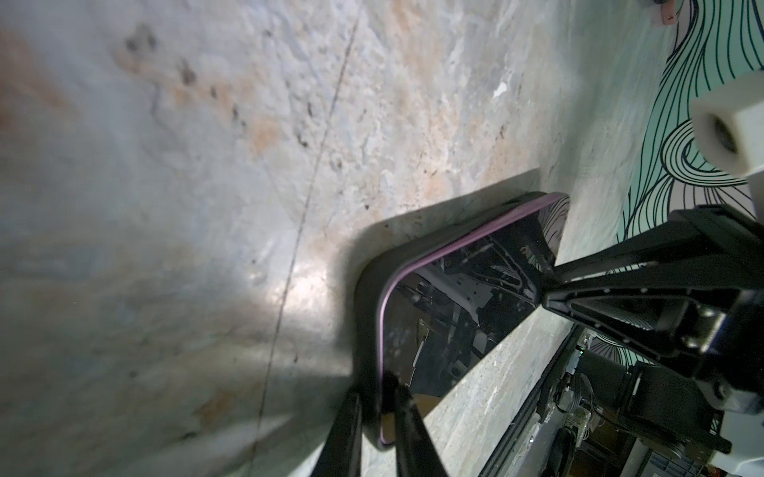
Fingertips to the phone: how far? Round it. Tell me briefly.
0.04 m from the fingertips.
